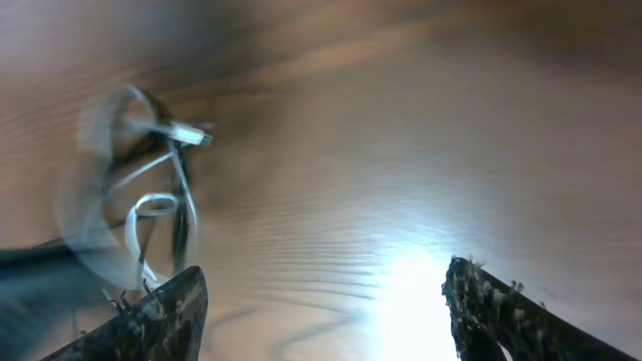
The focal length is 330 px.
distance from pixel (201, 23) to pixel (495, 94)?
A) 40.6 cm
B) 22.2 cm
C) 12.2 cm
B) 22.2 cm
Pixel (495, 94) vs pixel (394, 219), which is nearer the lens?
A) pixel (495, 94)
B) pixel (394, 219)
A) pixel (495, 94)
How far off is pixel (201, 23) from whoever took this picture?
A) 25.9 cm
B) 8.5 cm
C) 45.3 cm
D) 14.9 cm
A) 25.9 cm
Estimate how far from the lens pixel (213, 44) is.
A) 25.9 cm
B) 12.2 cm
A) 25.9 cm
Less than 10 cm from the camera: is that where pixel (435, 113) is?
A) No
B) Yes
A) No
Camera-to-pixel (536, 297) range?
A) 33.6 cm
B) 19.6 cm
B) 19.6 cm
